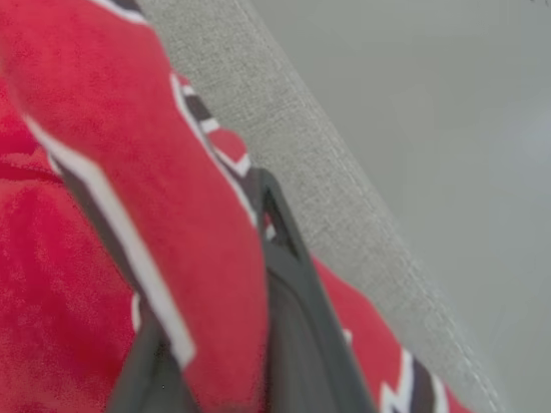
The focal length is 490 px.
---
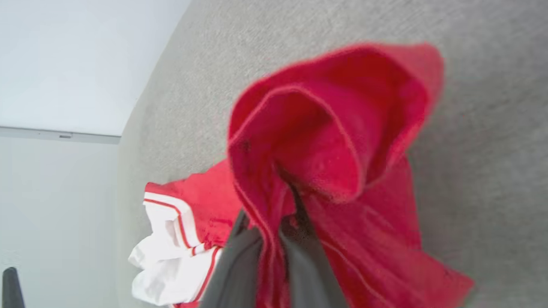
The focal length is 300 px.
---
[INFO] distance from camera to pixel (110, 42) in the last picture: 67.7 centimetres
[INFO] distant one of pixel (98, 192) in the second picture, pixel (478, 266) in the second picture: Pixel (98, 192) in the second picture
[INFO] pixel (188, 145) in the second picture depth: 38.7 centimetres
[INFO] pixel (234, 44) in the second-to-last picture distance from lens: 18.8 centimetres
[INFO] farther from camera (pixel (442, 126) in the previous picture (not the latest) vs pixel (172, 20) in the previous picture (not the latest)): Pixel (442, 126) in the previous picture (not the latest)
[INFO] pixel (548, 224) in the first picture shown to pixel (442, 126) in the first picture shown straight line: 16.8 centimetres
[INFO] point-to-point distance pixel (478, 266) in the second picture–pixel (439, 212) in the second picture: 3.0 centimetres
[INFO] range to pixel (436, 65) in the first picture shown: 62.4 centimetres
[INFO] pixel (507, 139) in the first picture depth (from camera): 62.1 centimetres
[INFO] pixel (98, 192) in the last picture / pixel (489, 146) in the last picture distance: 118.2 centimetres
